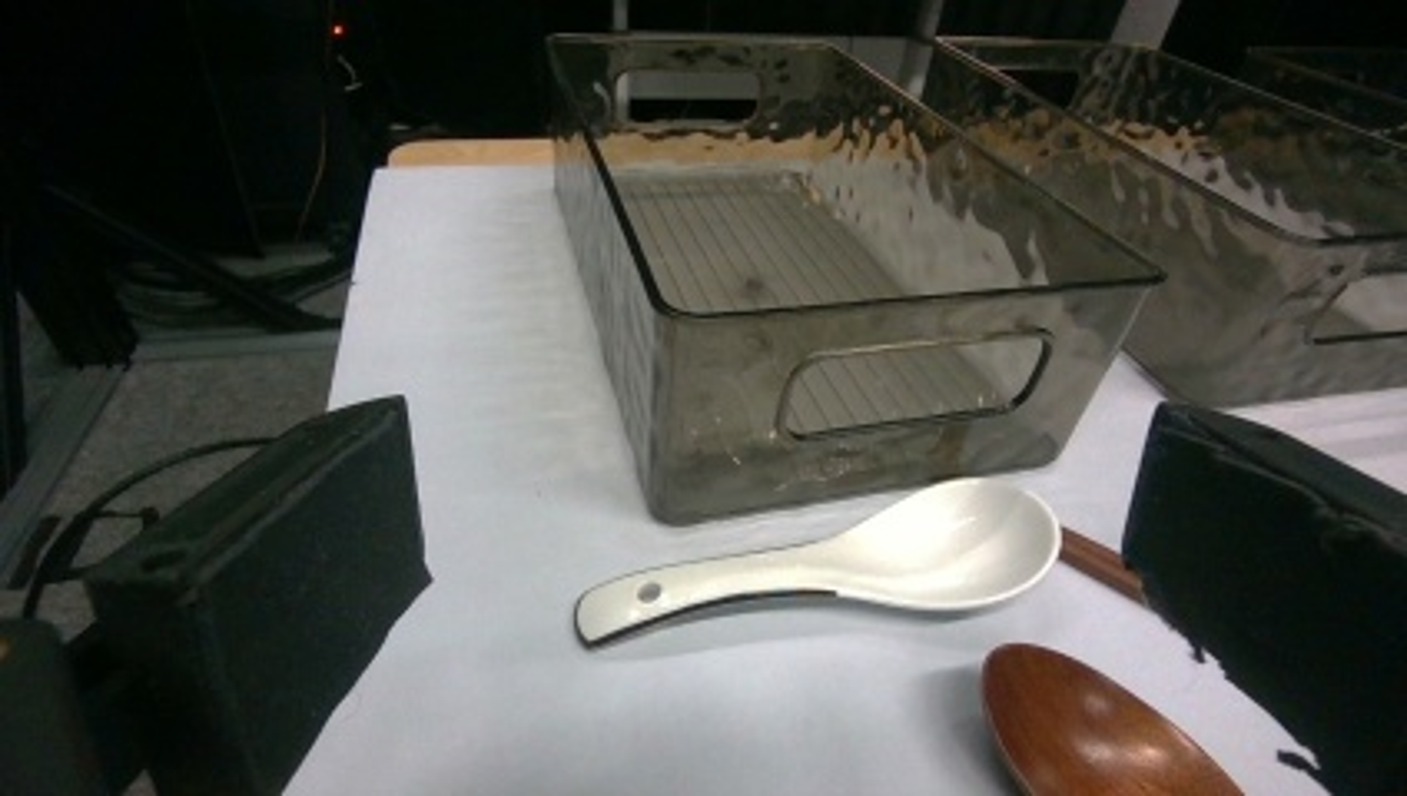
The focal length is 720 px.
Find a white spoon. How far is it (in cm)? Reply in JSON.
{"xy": [954, 548], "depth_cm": 21.0}
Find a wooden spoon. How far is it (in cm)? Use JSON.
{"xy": [1086, 741], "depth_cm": 16.1}
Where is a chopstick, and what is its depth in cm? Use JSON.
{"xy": [1086, 555], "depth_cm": 21.9}
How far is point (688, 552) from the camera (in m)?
0.213
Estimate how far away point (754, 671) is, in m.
0.185
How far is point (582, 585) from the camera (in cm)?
20.1
